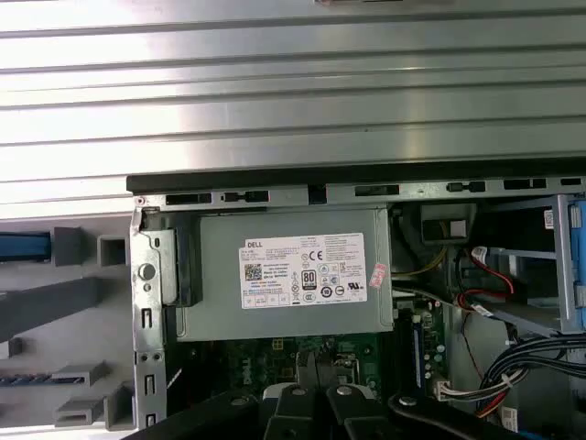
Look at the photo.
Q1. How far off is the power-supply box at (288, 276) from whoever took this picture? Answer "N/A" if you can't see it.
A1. Approx. 0.223 m

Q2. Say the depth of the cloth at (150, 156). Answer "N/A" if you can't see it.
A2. N/A

